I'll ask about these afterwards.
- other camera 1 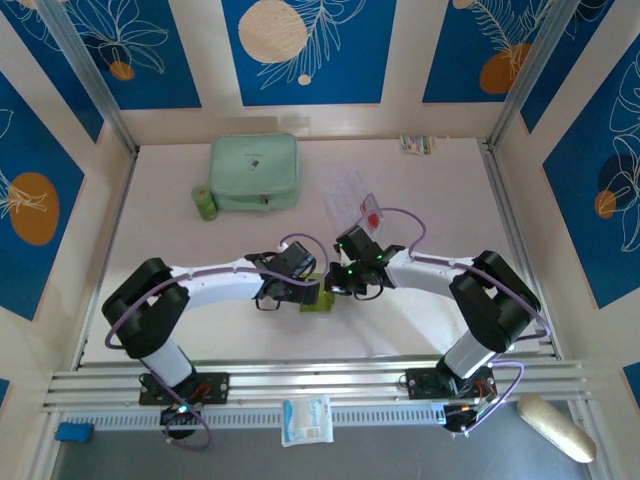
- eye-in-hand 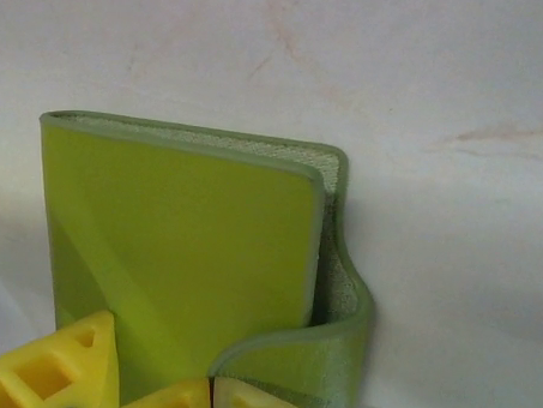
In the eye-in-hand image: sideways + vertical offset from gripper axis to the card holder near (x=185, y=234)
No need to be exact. left by 1 centimetre and up by 3 centimetres
